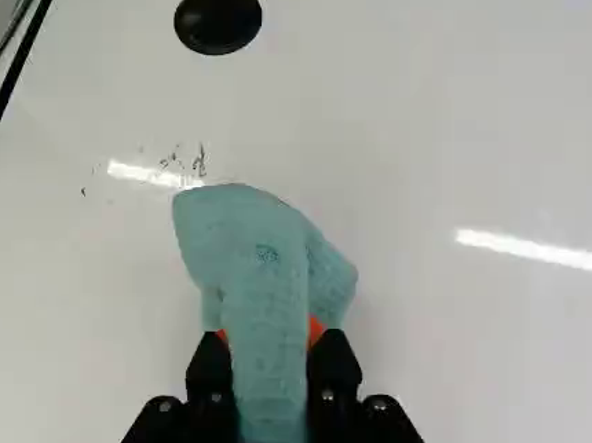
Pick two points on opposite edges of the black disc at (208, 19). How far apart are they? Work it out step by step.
True size ≈ 9.0 cm
Endpoints: (174, 19), (262, 19)
Apparent size = 262 - 174 = 88 px
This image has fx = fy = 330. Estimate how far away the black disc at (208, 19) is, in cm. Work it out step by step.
Distance from the camera = focal length * true size / apparent size = 330 * 9.0 / 88 = 33.8 cm
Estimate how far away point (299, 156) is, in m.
0.294
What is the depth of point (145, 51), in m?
0.325
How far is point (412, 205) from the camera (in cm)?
27.9
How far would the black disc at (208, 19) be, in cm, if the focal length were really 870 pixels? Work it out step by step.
Distance from the camera = focal length * true size / apparent size = 870 * 9.0 / 88 = 89.0 cm
